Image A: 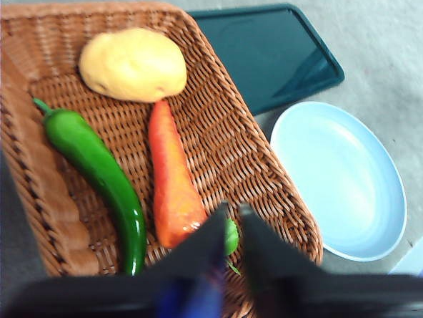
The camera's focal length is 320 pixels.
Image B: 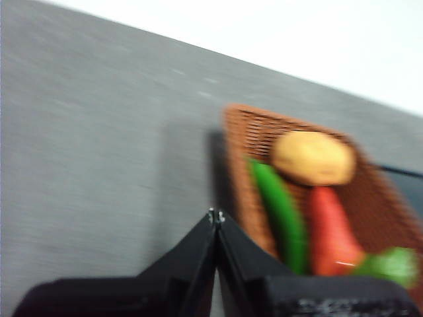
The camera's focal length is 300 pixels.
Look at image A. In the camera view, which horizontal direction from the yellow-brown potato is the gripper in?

Right.

